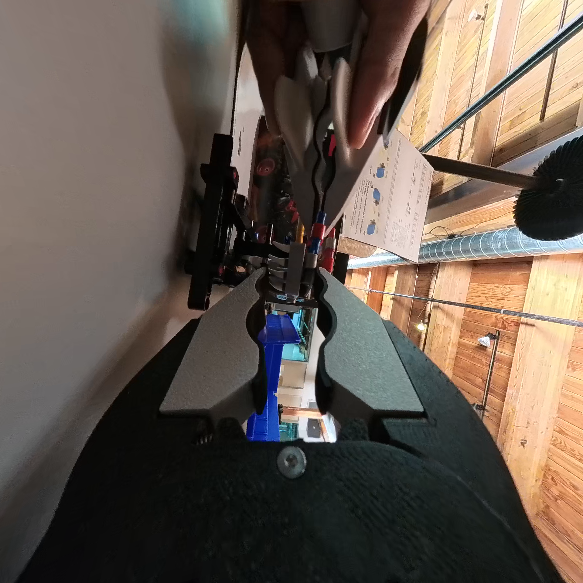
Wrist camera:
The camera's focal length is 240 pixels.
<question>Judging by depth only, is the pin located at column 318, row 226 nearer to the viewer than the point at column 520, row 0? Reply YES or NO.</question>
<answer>YES</answer>
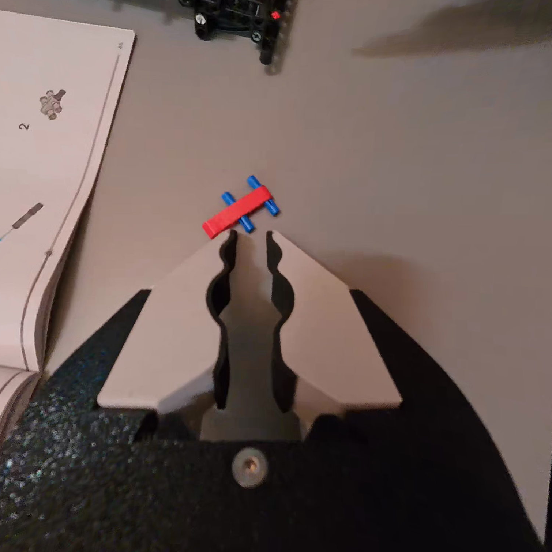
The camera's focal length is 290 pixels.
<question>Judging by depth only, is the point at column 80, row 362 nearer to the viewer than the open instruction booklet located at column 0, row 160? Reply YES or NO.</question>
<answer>YES</answer>
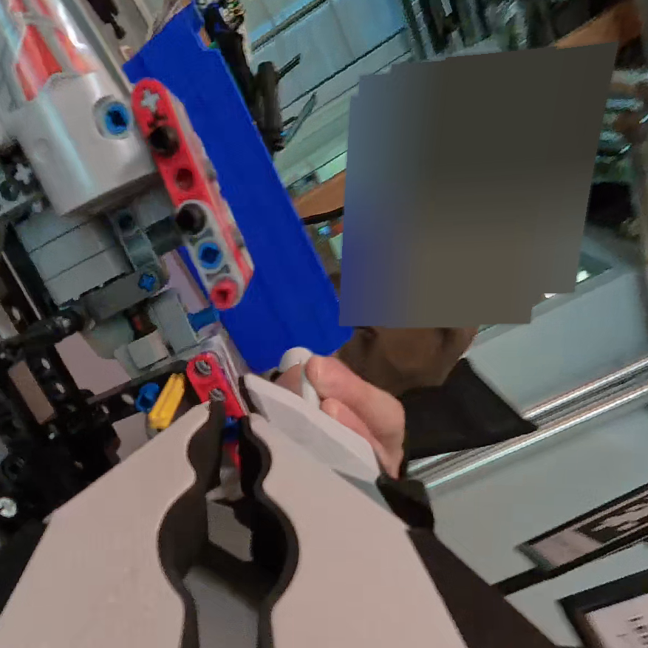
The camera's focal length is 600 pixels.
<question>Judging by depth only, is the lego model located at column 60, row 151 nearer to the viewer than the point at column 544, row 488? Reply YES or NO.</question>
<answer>YES</answer>
